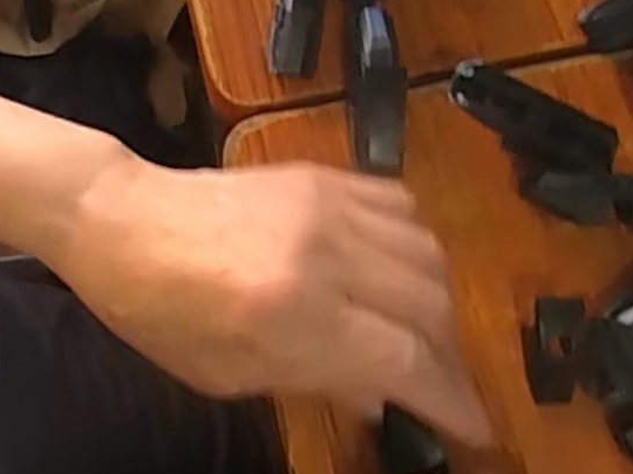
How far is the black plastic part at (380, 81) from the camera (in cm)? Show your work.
Edges: (379, 5), (373, 174)
Real size ≈ 7.1 cm
Size in pixels = √((379 - 373)² + (174 - 5)²) = 169 px
Focal length ≈ 810 px
Depth = focal length × real size / size in pixels = 810 × 7.1 / 169 = 34.0 cm
